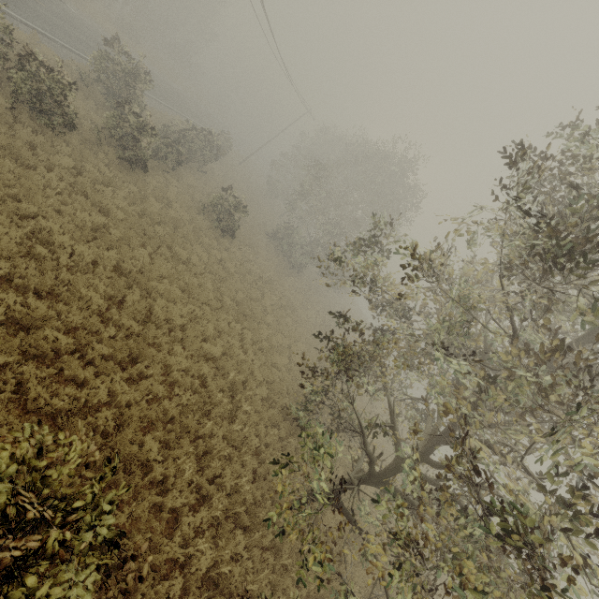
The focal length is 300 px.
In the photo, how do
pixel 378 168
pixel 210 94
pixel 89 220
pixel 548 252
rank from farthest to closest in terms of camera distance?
pixel 210 94 > pixel 378 168 > pixel 89 220 > pixel 548 252

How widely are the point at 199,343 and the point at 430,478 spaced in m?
8.42

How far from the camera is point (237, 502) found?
8.16 m

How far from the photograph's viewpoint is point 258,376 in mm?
12469

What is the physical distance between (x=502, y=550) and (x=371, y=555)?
4739mm

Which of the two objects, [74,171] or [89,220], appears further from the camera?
[74,171]

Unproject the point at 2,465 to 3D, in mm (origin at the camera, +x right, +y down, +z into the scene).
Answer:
(-3116, 1742, 3141)

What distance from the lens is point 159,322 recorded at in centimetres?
1030

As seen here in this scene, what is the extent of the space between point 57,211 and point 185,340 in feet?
19.4

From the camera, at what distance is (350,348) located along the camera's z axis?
789cm

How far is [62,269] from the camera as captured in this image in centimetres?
842

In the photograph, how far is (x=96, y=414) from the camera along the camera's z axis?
21.4 ft

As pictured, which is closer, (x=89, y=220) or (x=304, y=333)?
(x=89, y=220)

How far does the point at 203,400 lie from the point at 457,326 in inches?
303

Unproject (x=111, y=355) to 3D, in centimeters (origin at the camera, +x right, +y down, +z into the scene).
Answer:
(-506, 150, 807)

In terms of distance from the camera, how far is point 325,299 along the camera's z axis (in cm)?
3145

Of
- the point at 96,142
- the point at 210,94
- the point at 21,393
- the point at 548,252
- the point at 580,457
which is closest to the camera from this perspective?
the point at 580,457

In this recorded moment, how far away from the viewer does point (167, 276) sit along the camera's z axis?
1210 centimetres

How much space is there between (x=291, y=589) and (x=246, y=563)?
1.42 metres

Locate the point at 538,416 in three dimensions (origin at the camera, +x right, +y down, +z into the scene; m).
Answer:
(4.27, 2.10, 5.35)

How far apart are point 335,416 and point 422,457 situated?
4098 mm

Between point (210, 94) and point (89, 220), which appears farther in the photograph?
point (210, 94)
